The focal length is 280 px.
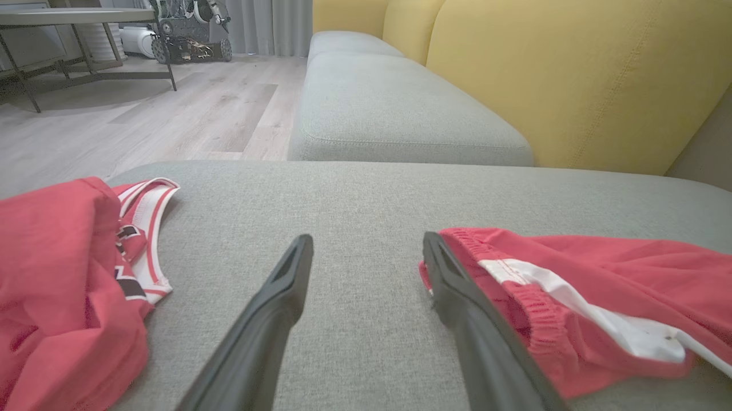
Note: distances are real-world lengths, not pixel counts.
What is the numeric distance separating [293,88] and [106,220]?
218.2 cm

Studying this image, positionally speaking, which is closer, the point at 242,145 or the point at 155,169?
the point at 155,169

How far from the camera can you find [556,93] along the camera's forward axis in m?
0.634

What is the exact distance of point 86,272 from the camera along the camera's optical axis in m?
0.147

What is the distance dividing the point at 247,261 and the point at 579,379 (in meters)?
0.241

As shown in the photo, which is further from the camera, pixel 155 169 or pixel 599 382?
pixel 155 169

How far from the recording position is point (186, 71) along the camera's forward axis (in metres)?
2.310

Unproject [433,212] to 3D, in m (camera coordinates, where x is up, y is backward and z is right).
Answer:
(0.006, -0.299, 0.072)

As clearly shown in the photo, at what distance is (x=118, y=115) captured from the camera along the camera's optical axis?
4.673 feet

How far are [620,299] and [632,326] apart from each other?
0.68 inches

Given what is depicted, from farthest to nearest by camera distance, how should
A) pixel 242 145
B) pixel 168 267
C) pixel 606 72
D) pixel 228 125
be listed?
1. pixel 228 125
2. pixel 242 145
3. pixel 606 72
4. pixel 168 267

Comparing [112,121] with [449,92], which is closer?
[449,92]

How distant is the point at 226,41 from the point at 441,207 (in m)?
3.359

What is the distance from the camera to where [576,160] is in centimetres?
61.4

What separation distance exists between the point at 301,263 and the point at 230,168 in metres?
0.332

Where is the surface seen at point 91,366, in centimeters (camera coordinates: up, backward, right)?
(-7.1, -12.4, -13.0)

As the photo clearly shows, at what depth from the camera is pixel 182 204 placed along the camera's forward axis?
0.289 m

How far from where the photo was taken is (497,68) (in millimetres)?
848

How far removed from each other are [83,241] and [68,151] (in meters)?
1.451

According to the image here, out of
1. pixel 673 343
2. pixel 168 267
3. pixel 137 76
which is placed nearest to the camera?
pixel 673 343

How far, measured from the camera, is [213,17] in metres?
2.623

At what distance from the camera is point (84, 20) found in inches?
52.53

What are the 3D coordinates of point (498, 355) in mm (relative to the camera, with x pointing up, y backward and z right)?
(-31, -61, 30)
